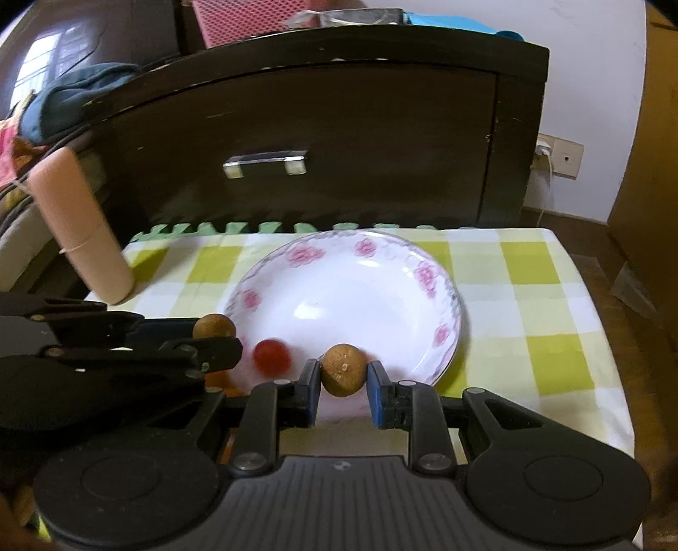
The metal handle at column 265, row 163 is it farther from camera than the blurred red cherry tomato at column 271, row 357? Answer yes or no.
Yes.

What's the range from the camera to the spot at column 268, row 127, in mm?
The spot at column 268, row 127 sits about 284 millimetres away.

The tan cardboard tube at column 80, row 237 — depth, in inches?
I'd say 9.2 inches.

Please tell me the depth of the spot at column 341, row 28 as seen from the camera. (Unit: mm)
Estimated at 199 millimetres.

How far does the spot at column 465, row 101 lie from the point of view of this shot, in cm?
23.1 centimetres or so.

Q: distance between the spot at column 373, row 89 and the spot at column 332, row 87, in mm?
That's roughly 38 millimetres.

